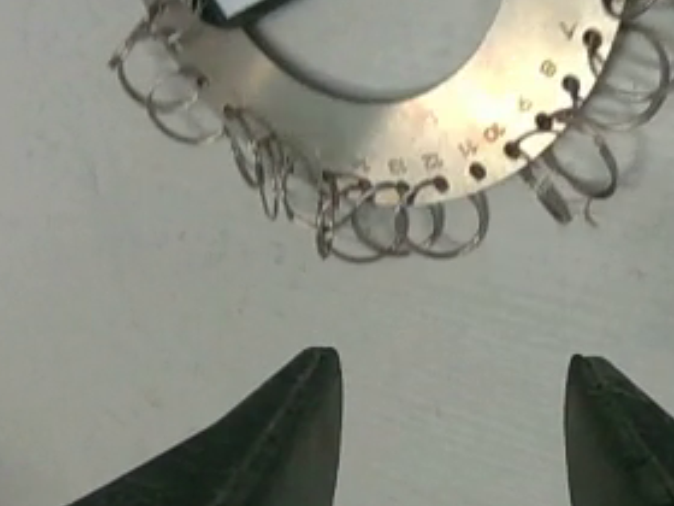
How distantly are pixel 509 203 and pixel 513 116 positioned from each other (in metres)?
0.026

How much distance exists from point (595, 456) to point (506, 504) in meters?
0.179

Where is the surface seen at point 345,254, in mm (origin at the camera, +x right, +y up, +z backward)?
(3, 0, -271)

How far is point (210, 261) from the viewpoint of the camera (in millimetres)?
305

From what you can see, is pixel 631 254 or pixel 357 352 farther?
pixel 357 352

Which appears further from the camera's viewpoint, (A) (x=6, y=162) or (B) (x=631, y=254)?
(A) (x=6, y=162)

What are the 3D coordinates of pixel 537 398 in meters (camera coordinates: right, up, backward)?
(0.055, -0.040, -0.256)

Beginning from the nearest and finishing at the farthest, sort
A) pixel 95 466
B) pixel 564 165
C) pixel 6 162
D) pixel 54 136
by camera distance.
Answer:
pixel 564 165 → pixel 54 136 → pixel 6 162 → pixel 95 466

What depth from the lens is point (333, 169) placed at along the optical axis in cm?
25.7

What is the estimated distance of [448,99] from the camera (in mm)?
226

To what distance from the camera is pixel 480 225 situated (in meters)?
0.240

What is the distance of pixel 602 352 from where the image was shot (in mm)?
237

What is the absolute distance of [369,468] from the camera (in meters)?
0.308

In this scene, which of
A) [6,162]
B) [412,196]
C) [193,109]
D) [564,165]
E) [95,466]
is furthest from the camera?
[95,466]

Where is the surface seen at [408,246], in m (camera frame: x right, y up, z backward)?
(0.020, 0.002, -0.257)

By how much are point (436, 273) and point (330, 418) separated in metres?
0.123

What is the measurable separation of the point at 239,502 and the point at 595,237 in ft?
0.512

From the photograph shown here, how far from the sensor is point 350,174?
0.836ft

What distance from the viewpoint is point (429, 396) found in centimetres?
27.8

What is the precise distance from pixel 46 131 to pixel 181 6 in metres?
0.083

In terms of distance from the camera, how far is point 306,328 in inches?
11.58

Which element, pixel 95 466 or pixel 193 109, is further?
pixel 95 466

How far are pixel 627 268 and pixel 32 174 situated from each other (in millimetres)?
206
